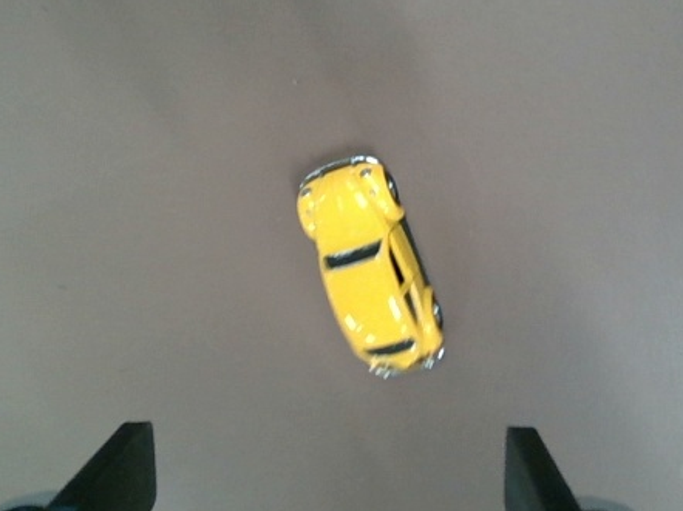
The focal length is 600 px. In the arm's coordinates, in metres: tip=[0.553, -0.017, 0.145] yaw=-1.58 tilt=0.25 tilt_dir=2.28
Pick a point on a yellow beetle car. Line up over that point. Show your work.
Yellow beetle car: at (379, 289)
Going straight down, the gripper lands at: (395, 283)
Error right in the image: about -0.008 m
Error up in the image: about -0.003 m
Image right, in the arm's axes = (cos(yaw), sin(yaw)) = (cos(-1.58), sin(-1.58)) = (-0.009, -1.000)
Image up, in the arm's axes = (-sin(yaw), cos(yaw)) = (1.000, -0.009)
Move = error right * image right + error up * image up = -0.008 * (-0.009, -1.000) + (-0.003) * (1.000, -0.009) = (-0.003, 0.008) m
New position = tip + move = (0.553, -0.017) + (-0.003, 0.008) = (0.550, -0.009) m
Length of the move = sqrt((-0.003)^2 + 0.008^2) = 0.009 m
Already lined up (within 0.02 m)? 0.009 < 0.02, so yes
